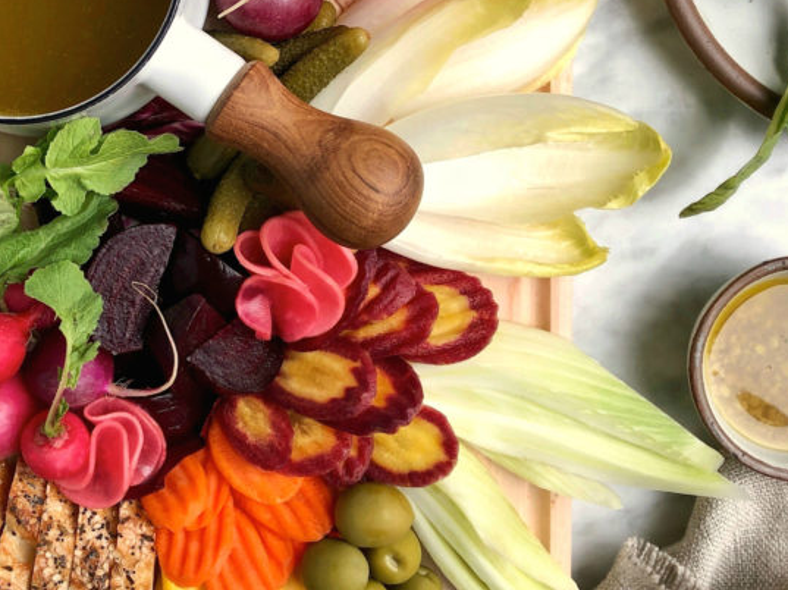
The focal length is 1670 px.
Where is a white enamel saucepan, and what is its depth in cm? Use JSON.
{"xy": [173, 57], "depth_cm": 52.2}
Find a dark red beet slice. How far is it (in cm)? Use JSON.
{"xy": [128, 282], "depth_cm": 57.7}
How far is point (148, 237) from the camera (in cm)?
57.7
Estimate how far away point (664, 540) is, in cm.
67.5
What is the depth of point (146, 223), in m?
0.587
